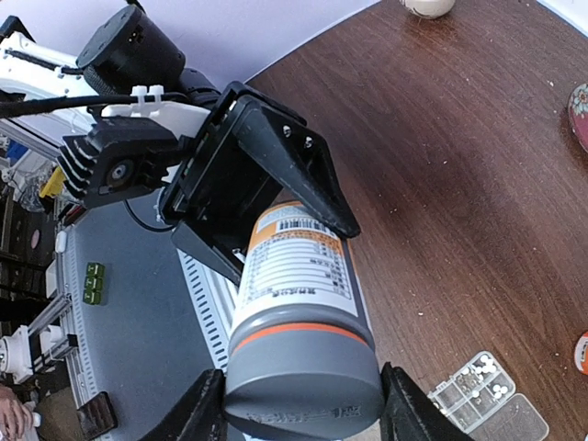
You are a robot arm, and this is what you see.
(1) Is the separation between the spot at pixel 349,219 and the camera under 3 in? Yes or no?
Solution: no
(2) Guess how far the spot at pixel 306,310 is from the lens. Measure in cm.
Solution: 9.0 cm
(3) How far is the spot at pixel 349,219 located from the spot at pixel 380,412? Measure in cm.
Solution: 9.2 cm
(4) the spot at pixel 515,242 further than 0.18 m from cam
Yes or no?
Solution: yes
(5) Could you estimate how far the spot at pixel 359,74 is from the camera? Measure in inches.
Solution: 18.6 in
